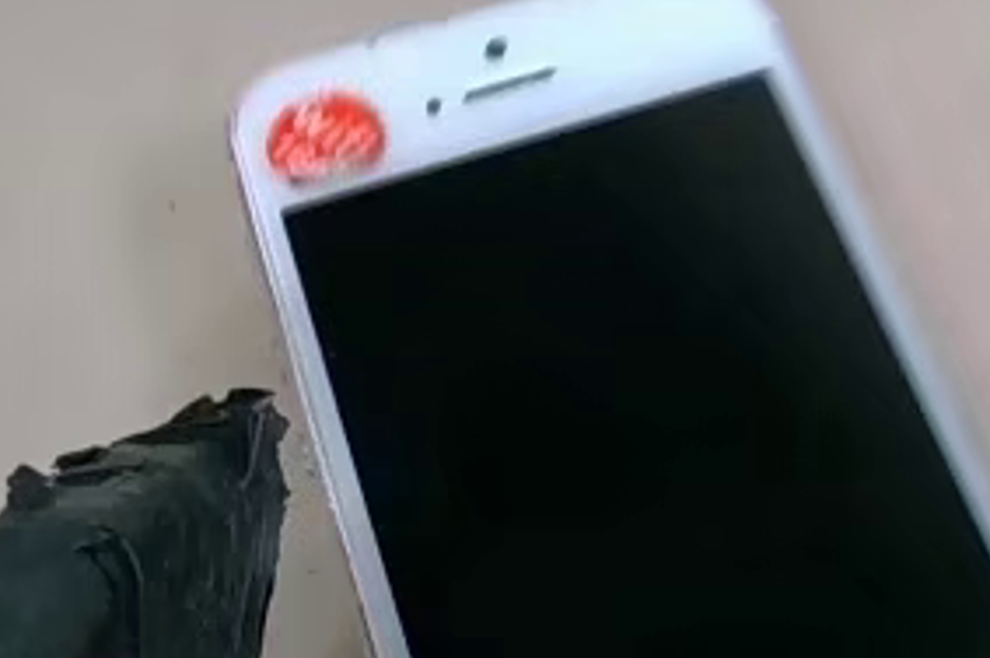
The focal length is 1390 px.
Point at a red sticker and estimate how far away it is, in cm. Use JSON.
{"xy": [330, 131], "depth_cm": 14.5}
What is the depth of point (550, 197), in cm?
14.3
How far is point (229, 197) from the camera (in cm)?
15.0
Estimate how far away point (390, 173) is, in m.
0.144
